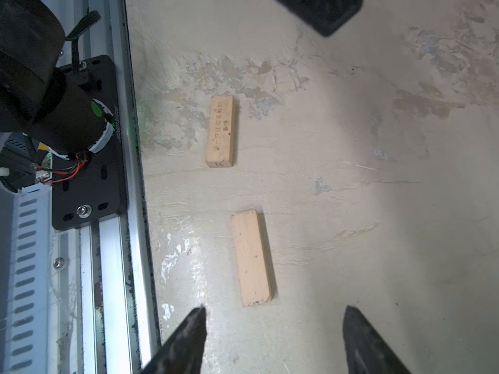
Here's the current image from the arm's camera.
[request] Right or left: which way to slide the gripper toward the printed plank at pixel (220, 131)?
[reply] Left
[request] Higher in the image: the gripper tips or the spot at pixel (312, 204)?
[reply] The spot at pixel (312, 204)
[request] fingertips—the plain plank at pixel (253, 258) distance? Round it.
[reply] About 12 cm
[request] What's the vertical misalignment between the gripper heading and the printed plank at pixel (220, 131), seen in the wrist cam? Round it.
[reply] 2 cm up
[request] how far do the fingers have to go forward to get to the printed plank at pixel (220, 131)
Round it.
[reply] About 19 cm
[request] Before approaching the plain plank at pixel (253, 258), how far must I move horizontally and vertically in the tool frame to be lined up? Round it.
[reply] 2 cm left, then 6 cm down
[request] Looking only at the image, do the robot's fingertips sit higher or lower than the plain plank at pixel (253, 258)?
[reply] Lower
